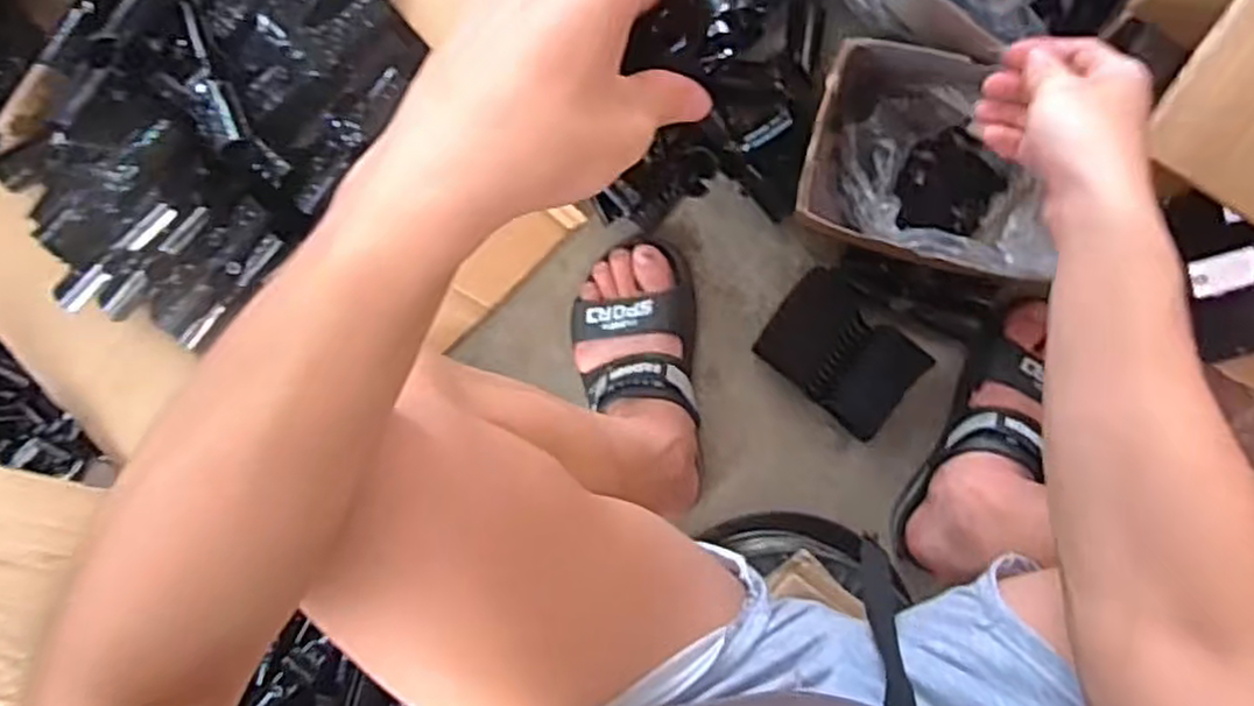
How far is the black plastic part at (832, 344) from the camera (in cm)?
71.3
